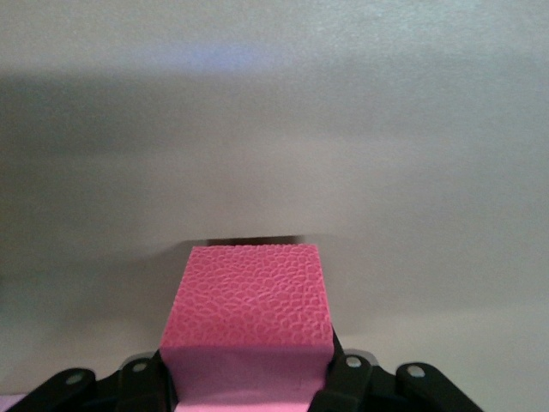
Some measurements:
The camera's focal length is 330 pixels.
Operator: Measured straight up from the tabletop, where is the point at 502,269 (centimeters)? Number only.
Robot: 0.0
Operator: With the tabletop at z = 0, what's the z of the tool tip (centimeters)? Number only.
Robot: 2.8
